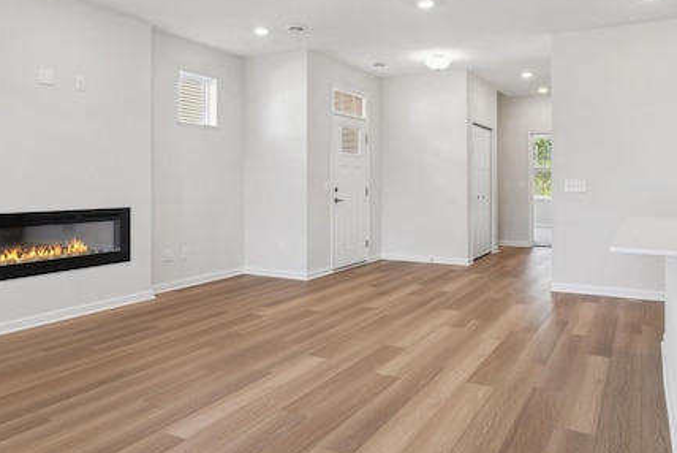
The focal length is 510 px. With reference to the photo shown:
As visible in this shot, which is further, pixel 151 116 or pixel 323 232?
pixel 323 232

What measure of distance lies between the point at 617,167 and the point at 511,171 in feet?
14.2

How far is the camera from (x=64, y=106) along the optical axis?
4444 mm

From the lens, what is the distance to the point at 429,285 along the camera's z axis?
5816 millimetres

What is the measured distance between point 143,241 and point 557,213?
4264 millimetres

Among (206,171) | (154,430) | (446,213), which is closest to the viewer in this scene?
(154,430)

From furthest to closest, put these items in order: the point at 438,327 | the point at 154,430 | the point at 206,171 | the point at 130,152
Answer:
the point at 206,171, the point at 130,152, the point at 438,327, the point at 154,430

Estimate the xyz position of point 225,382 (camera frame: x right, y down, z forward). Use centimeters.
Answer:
(-65, 90, 313)

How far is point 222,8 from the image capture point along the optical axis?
4.63 m

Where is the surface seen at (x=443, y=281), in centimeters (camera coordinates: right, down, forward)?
(125, 63, 609)

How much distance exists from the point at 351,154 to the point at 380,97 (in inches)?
49.9

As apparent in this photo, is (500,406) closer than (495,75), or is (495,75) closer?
(500,406)

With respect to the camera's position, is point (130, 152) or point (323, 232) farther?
point (323, 232)

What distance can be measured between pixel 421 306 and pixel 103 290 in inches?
116

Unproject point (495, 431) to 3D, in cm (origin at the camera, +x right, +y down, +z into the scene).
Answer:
(74, 96, 247)

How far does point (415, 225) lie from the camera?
24.9 ft

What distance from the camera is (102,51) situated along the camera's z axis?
4.70 m

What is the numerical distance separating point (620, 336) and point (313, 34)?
4058mm

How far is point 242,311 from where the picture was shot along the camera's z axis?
189 inches

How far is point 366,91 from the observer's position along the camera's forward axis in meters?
7.30

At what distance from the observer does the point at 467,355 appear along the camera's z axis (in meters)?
3.50

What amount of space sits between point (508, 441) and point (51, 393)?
2451 millimetres

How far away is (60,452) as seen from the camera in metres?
2.37
